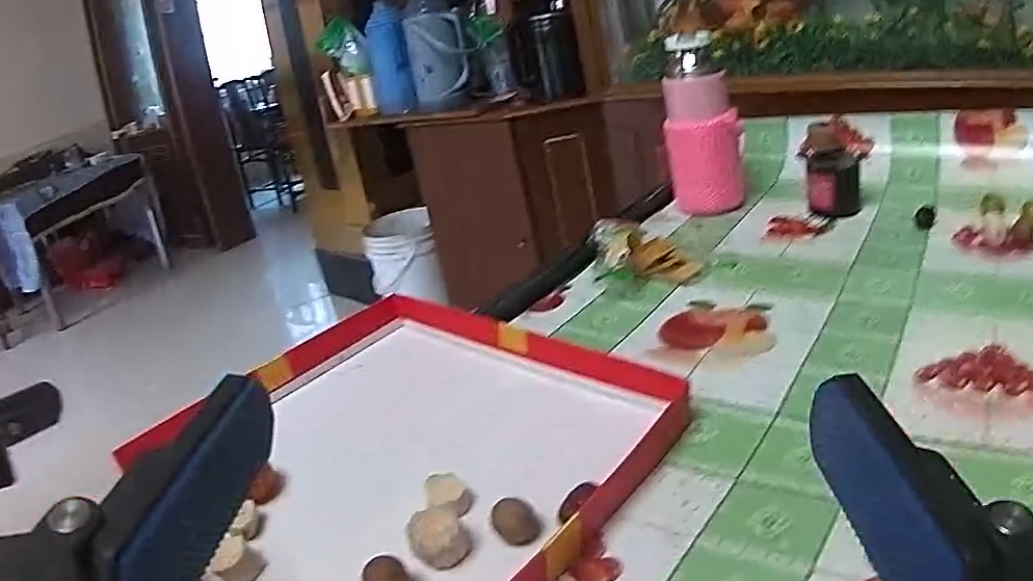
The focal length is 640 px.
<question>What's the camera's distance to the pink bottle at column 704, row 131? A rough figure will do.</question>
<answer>~0.62 m</answer>
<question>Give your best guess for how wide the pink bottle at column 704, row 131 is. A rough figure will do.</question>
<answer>~0.08 m</answer>
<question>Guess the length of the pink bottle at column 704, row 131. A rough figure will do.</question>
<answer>~0.19 m</answer>
